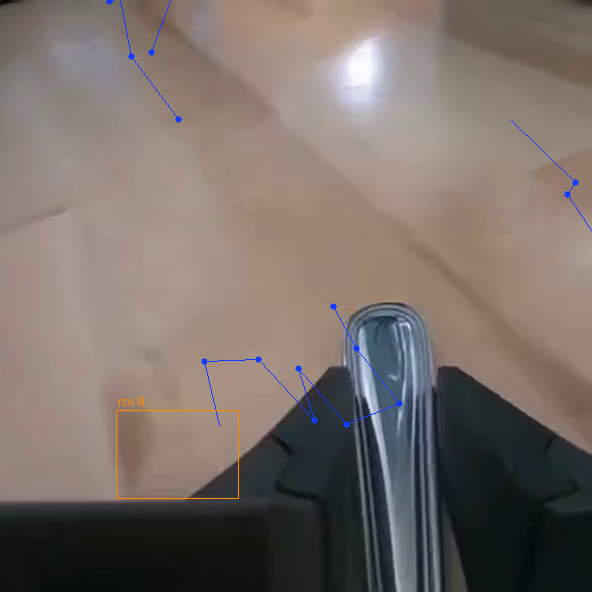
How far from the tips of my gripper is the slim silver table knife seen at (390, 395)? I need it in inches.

0.6

